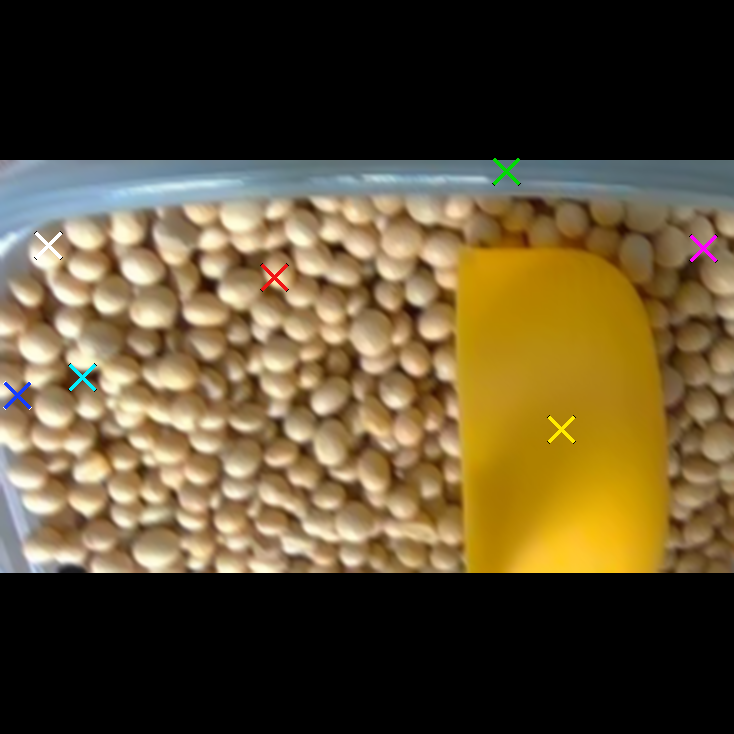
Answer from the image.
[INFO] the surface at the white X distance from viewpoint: 14.1 cm.
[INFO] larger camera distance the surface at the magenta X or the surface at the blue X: The surface at the blue X.
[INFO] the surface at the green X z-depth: 11.8 cm.
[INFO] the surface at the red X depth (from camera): 14.7 cm.
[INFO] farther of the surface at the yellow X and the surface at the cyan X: The surface at the cyan X.
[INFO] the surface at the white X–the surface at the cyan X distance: 2.5 cm.
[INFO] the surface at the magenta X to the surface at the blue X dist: 11.7 cm.
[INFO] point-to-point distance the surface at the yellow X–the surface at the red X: 5.4 cm.
